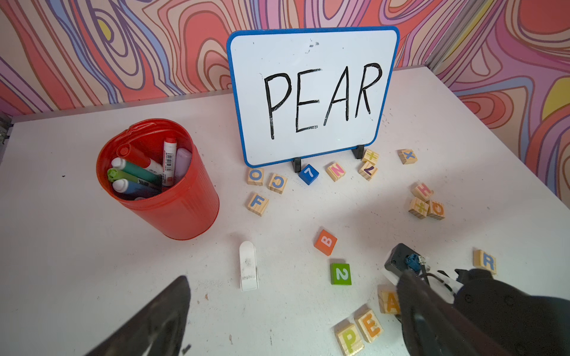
At what distance from the camera does the spot at pixel x=51, y=35 appear, in m? Tell me briefly. 0.347m.
Guess how far the spot at pixel x=371, y=92 is from the lens. (Unit: m) Tell me briefly. Roughly 0.394m.
Where along the depth axis is the spot at pixel x=444, y=204, counting from the camera, in m? Answer in a sentence. I'd say 0.427m.
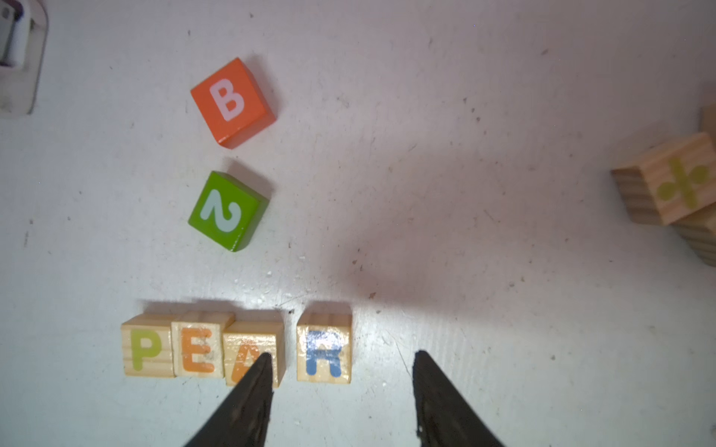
At what distance from the camera does the spot at pixel x=251, y=257 appear, in m? Tell me briefly. 0.147m.
Guess how far the spot at pixel x=540, y=417 is from the lens. (Unit: m) Tell me briefly. Roughly 0.143m.
Where along the depth axis is the spot at pixel x=616, y=203, counting from the camera, in m? Answer in a sentence. I'd say 0.132m.
